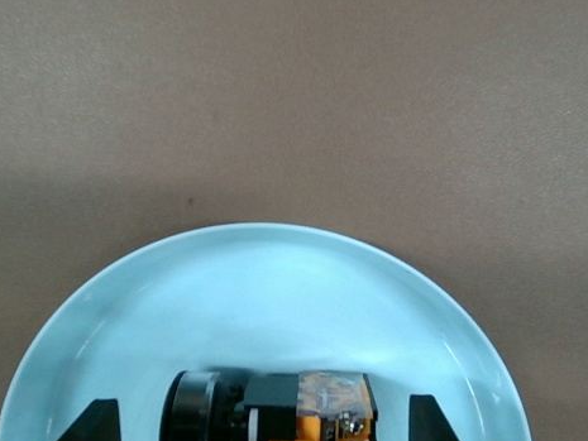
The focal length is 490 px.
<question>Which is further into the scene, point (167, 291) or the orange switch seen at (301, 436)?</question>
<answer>point (167, 291)</answer>
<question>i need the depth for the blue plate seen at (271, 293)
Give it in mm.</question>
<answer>179</answer>
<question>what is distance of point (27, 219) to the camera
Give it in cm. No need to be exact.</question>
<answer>18</answer>
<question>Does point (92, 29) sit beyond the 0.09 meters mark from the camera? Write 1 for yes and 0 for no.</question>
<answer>1</answer>
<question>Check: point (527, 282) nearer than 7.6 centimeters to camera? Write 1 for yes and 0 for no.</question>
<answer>0</answer>
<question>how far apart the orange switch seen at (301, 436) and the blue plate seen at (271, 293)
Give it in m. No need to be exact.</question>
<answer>0.05</answer>
